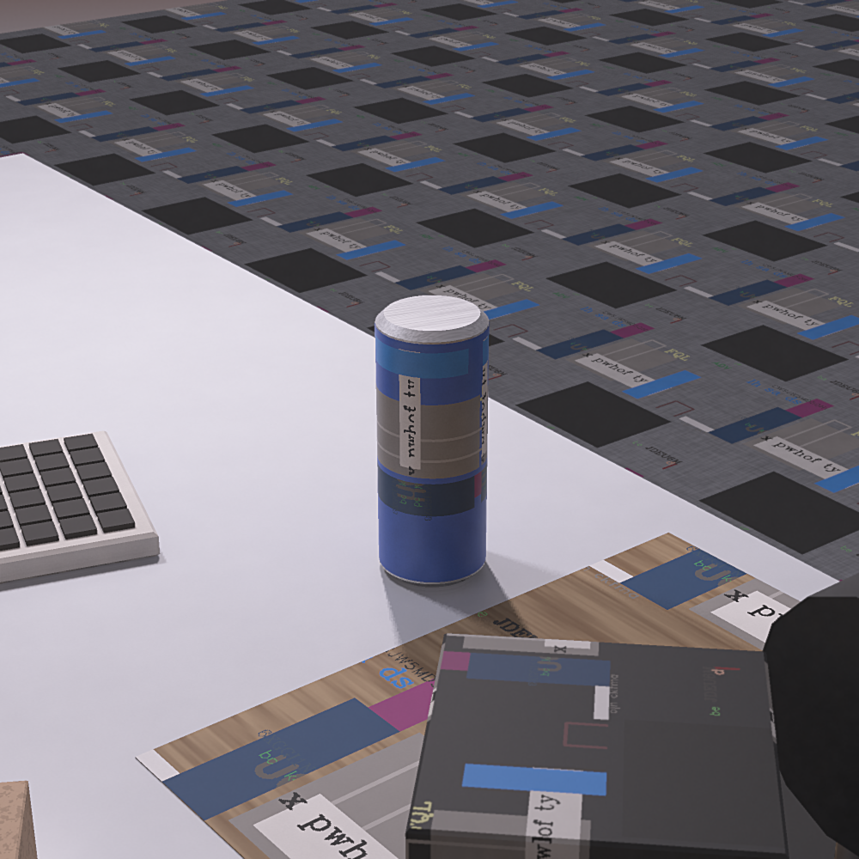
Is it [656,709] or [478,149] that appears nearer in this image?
[656,709]

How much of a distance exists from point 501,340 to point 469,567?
2097mm

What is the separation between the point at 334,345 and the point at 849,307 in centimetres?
209.7

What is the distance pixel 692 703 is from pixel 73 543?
0.534 metres

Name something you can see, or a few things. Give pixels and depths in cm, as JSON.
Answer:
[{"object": "can", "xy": [432, 439], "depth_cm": 82.1}]

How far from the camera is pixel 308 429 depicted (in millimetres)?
1023

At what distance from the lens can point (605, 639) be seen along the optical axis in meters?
0.815

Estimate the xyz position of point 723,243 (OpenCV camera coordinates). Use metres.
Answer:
(0.561, -0.355, 3.378)

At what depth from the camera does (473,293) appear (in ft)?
10.305

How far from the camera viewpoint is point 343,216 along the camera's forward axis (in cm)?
353.3

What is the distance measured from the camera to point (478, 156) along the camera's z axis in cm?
390.2

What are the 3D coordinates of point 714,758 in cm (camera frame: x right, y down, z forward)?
(6.0, 6.9, 37.2)

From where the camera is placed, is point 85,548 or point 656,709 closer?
point 656,709

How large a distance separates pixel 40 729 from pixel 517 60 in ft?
13.528

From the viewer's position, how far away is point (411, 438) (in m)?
0.823

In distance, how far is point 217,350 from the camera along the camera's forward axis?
113.0cm

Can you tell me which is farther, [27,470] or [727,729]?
[27,470]

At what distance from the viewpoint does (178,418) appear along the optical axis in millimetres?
1036
